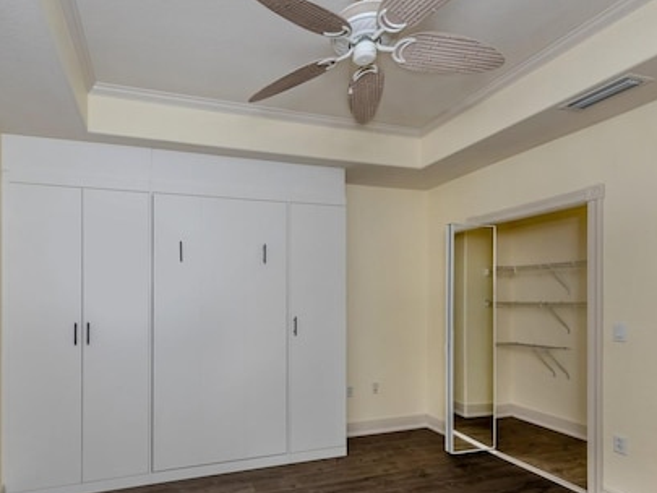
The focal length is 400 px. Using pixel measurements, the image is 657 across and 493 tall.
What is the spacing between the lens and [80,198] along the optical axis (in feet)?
8.41

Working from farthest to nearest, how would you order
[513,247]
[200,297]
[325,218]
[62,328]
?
[513,247], [325,218], [200,297], [62,328]

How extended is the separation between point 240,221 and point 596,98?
2.30 meters

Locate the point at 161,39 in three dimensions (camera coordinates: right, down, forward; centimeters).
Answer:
(-94, -111, 219)

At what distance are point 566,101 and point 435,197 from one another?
1780mm

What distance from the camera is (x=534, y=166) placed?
3490 millimetres

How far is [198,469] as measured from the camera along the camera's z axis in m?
2.70

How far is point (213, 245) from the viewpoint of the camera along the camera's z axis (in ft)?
9.75

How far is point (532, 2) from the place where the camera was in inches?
91.4

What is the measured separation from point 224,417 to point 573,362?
340cm

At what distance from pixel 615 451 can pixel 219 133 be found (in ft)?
11.1

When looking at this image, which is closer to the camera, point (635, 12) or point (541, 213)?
point (635, 12)

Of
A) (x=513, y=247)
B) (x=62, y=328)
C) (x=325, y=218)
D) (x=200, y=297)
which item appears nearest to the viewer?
(x=62, y=328)

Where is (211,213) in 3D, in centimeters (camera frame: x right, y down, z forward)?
(-94, -24, 300)

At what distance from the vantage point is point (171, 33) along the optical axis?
2.16 meters

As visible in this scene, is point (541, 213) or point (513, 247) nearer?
point (541, 213)

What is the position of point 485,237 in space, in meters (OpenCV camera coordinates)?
(1.37, -0.04, 4.07)

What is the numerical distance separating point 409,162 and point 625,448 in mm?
2507

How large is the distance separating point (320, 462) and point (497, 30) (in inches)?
123

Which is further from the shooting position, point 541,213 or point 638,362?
point 541,213

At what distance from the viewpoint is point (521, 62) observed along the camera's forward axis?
113 inches

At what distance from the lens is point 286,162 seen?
3.35m

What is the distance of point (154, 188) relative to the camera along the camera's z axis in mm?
2810
